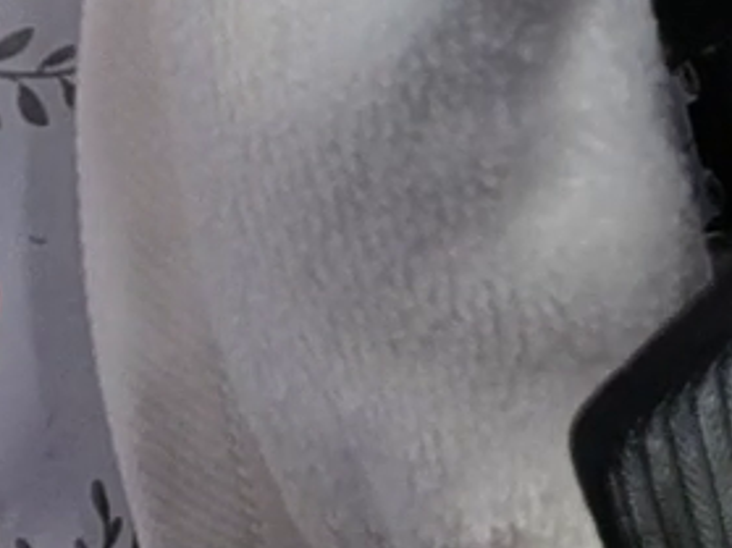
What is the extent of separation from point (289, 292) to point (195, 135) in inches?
0.59

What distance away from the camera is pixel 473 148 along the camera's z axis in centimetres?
6.8

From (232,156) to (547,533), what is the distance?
3.9cm

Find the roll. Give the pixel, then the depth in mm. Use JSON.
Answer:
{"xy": [371, 213], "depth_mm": 69}

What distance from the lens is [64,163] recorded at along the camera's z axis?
0.10 m

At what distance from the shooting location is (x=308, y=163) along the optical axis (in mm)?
70

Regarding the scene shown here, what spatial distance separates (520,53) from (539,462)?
3.3cm

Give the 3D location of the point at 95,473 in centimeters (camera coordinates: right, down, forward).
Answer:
(-3.3, 2.4, 10.4)

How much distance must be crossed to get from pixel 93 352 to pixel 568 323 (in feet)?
0.20

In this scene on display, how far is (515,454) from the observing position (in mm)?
69

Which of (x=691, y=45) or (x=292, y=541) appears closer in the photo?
(x=292, y=541)

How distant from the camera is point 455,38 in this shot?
0.07 meters

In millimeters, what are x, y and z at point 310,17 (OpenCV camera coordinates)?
(-5, -20, 68)

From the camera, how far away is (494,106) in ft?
0.23

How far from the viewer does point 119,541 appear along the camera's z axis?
4.11 inches

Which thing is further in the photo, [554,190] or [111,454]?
[111,454]

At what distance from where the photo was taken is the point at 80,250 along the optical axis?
0.343 feet

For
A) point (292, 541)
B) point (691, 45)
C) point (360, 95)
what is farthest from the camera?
point (691, 45)
